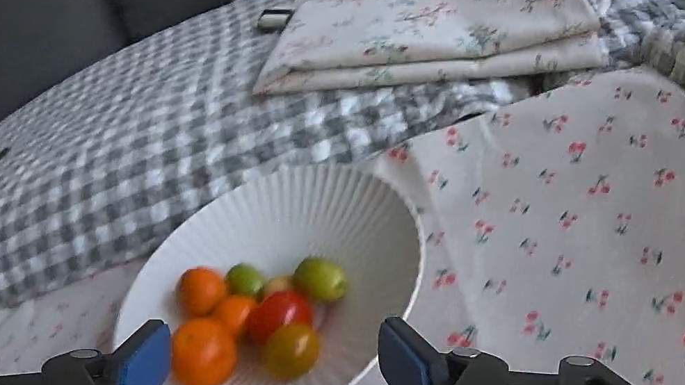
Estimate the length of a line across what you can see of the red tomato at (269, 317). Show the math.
Real size ≈ 4.0 cm
Opposite edges: (247, 326), (309, 302)
Size in the image = √((309 − 247)² + (326 − 302)²) = 66 px
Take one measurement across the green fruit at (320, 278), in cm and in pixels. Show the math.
Real size ≈ 3.3 cm
Opposite edges: (297, 267), (345, 291)
Size in the image = √((345 − 297)² + (291 − 267)²) = 54 px
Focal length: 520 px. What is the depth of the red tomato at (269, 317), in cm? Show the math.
Depth = focal length × real size ÷ size in the image = 520 × 4.0 ÷ 66 = 31.5 cm
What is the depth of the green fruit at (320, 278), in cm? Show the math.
Depth = focal length × real size ÷ size in the image = 520 × 3.3 ÷ 54 = 31.8 cm
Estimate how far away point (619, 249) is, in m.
0.251
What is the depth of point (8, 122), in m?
0.901
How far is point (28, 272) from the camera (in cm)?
49.9
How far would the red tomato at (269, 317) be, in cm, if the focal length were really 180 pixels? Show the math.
Depth = focal length × real size ÷ size in the image = 180 × 4.0 ÷ 66 = 10.9 cm
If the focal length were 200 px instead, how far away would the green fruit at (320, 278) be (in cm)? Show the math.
Depth = focal length × real size ÷ size in the image = 200 × 3.3 ÷ 54 = 12.2 cm
